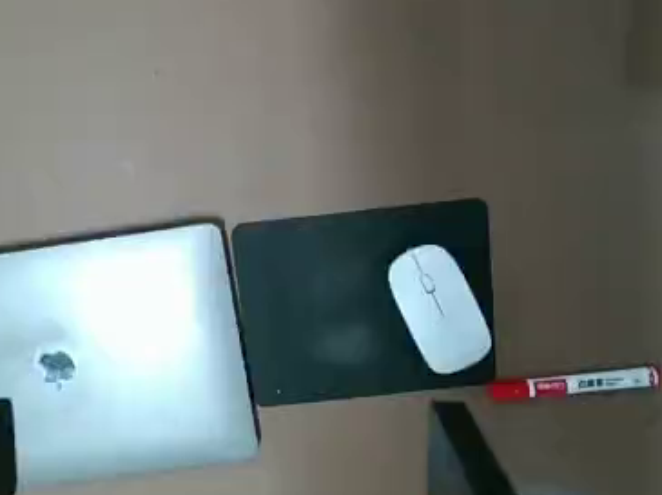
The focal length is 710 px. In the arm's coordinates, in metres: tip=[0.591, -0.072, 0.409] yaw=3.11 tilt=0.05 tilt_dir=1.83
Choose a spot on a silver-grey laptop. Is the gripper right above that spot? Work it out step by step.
Silver-grey laptop: pixel (109, 343)
Going straight down, the gripper lands at: (255, 155)
Offset right in the picture ~ -0.121 m
Offset up in the picture ~ -0.155 m
Picture right, in the arm's axes = (cos(yaw), sin(yaw)) = (cos(3.11), sin(3.11)) = (-1.000, 0.032)
Picture up, in the arm's axes = (-sin(yaw), cos(yaw)) = (-0.032, -1.000)
Move = offset right * picture right + offset up * picture up = -0.121 * (-1.000, 0.032) + (-0.155) * (-0.032, -1.000) = (0.126, 0.151) m
Goal = tip + move = (0.591, -0.072) + (0.126, 0.151) = (0.717, 0.079) m
Distance to move = sqrt(0.126**2 + 0.151**2) = 0.197 m
Lined up (within 0.02 m)? 0.197 >= 0.02, so no
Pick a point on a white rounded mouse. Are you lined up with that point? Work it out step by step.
White rounded mouse: pixel (445, 318)
Going straight down, the gripper lands at: (255, 155)
Offset right in the picture ~ 0.151 m
Offset up in the picture ~ -0.127 m
Picture right, in the arm's axes = (cos(yaw), sin(yaw)) = (cos(3.11), sin(3.11)) = (-1.000, 0.032)
Picture up, in the arm's axes = (-sin(yaw), cos(yaw)) = (-0.032, -1.000)
Move = offset right * picture right + offset up * picture up = 0.151 * (-1.000, 0.032) + (-0.127) * (-0.032, -1.000) = (-0.147, 0.132) m
Goal = tip + move = (0.591, -0.072) + (-0.147, 0.132) = (0.444, 0.060) m
Distance to move = sqrt((-0.147)**2 + 0.132**2) = 0.198 m
Lined up (within 0.02 m)? 0.198 >= 0.02, so no
